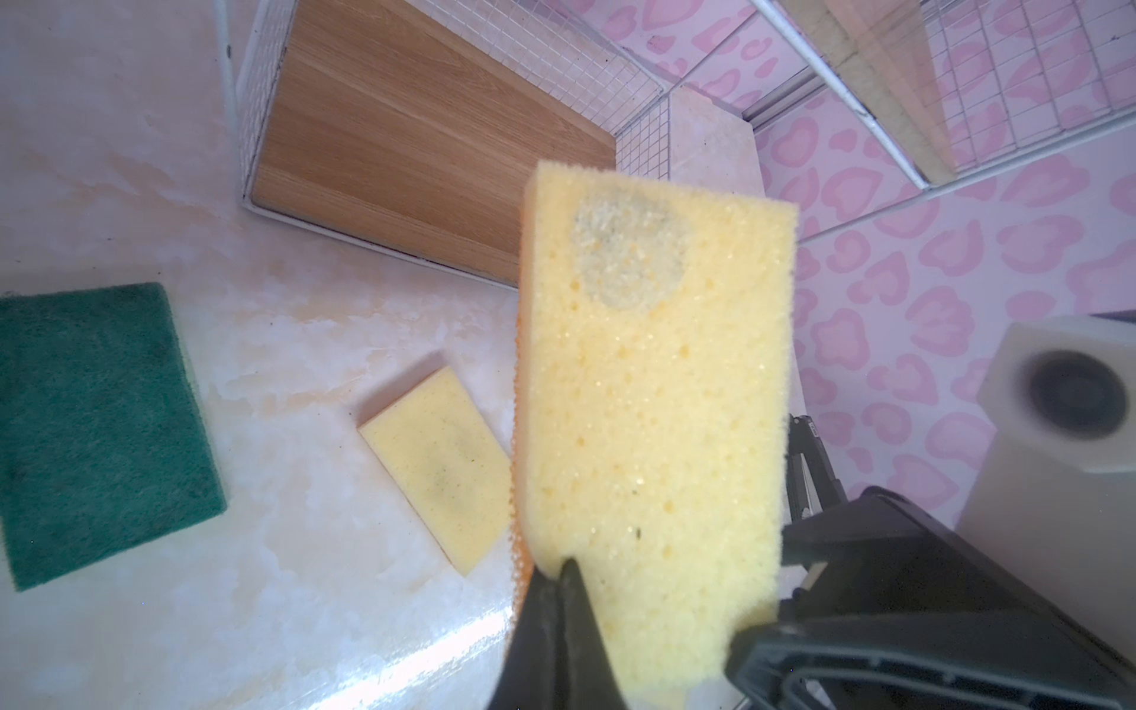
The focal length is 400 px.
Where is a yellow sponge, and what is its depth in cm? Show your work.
Pixel: (432, 439)
Opposite edges: (403, 397), (500, 535)
Apparent span = √((500 - 403)² + (535 - 397)²) = 169 px
Physical span ≈ 11.3 cm
Distance from the camera = focal length × physical span / apparent span = 400 × 11.3 / 169 = 26.7 cm
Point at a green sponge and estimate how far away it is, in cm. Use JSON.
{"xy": [108, 474], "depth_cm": 18.0}
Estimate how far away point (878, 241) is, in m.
0.581
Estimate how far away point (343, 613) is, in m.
0.239
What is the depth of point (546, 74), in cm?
40.6
